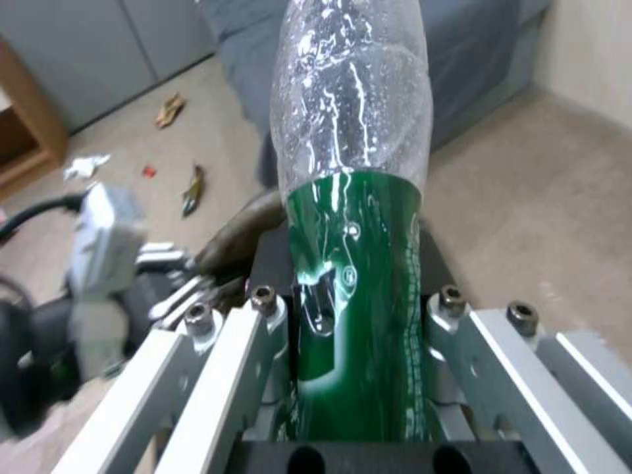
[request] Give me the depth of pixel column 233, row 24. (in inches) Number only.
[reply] 39.5
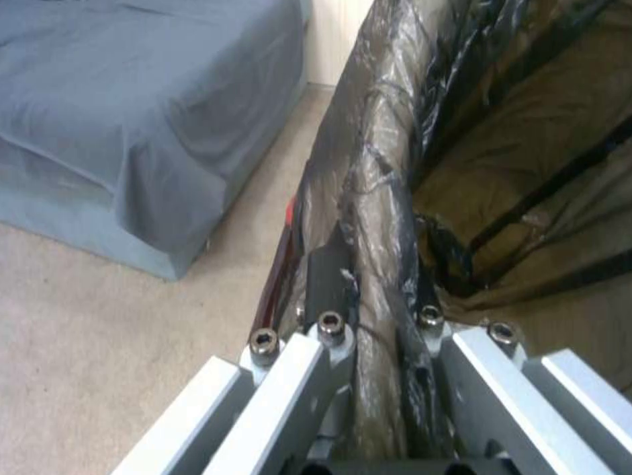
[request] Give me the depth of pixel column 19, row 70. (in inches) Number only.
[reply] 23.7
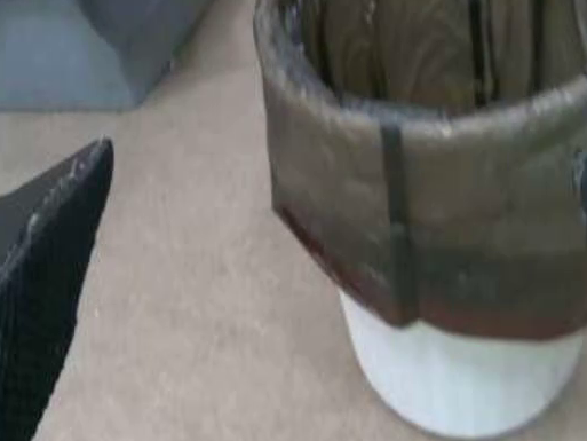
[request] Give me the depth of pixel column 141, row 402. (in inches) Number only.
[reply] 20.9
